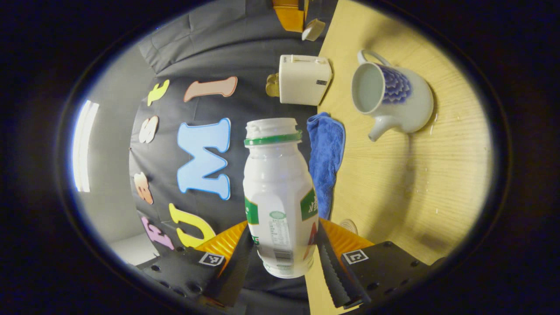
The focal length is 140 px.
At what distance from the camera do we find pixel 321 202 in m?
0.353

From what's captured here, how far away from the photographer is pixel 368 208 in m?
0.194

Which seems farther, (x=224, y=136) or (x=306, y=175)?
(x=224, y=136)

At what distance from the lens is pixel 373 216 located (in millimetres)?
172

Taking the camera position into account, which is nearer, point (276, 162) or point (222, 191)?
point (276, 162)

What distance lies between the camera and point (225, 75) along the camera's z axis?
0.556 metres

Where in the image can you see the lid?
[313,29]

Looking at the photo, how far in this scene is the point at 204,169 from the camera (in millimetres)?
581

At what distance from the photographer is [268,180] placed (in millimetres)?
83

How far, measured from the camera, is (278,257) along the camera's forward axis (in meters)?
0.093

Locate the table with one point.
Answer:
(428,192)

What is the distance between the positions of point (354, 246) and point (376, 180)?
156 mm

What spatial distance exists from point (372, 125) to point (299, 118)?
39.4cm

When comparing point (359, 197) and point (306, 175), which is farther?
point (359, 197)

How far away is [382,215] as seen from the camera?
15.1cm

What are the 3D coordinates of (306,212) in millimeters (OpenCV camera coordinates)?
(17, 41, 88)

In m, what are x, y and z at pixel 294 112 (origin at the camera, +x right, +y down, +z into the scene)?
(0.057, -0.227, 0.556)

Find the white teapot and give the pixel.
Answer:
(393, 99)

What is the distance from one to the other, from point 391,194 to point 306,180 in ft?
0.493

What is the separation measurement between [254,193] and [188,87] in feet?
2.842
